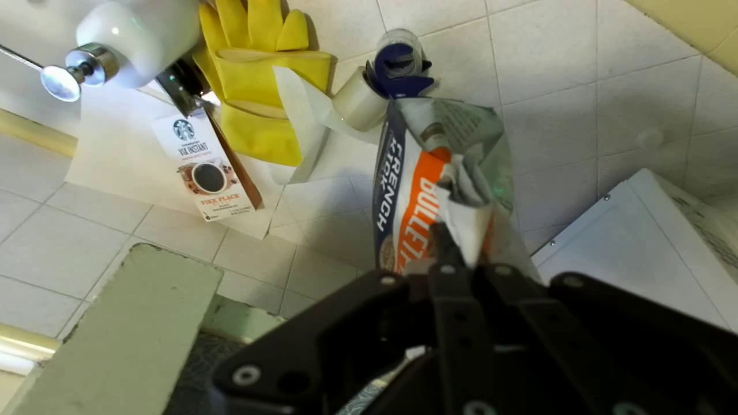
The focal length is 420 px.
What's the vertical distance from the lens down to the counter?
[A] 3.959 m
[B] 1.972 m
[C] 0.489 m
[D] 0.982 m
C
